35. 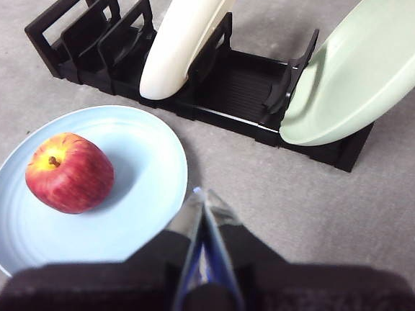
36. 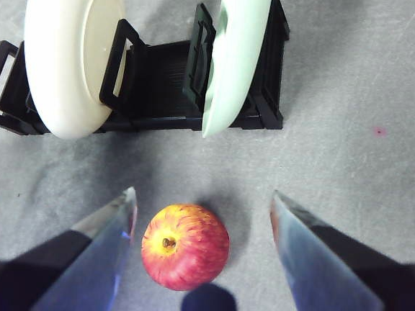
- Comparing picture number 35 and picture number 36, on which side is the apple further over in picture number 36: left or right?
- Right
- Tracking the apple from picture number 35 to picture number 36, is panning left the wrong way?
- Yes
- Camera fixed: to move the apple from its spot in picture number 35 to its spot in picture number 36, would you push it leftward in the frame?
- No
